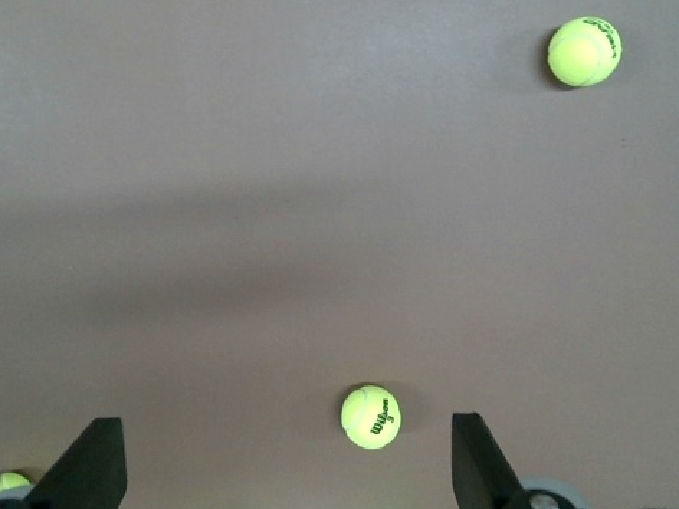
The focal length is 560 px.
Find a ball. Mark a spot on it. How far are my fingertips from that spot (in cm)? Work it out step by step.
Where the fingertips would meet: pixel (289, 423), depth ≈ 16.4 cm
Ball: pixel (586, 46), depth ≈ 52.9 cm
Ahead = object depth − fingertip depth = 52.9 − 16.4 = 36.5 cm
Right of the fingertips ≈ 26.0 cm
Down from the fingertips ≈ -22.6 cm
Distance = √(ahead² + right² + down²) = √(36.5² + 26.0² + (-22.6)²) = 50.2 cm
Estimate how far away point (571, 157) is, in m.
0.605
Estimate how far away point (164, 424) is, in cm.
68.2
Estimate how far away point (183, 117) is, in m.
0.605
